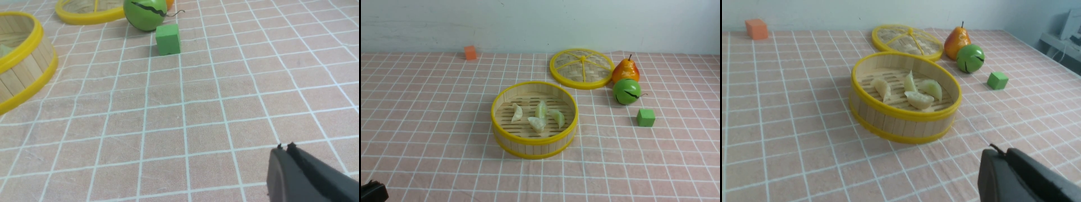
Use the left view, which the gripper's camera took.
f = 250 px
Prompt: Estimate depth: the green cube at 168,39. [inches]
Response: about 15.7 in

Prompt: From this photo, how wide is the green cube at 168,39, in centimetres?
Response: about 3.6 cm

